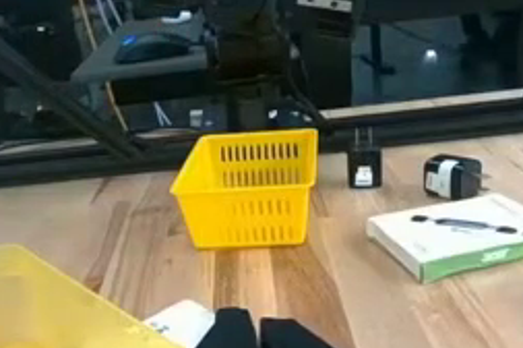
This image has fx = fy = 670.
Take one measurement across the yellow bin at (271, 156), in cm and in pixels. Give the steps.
Physical span ≈ 11.0 cm
Edges: (172, 189), (309, 189)
Span in the image = 309 - 172 = 137 px
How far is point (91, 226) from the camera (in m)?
0.641
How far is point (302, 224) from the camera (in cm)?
54.5
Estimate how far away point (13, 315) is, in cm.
45.0
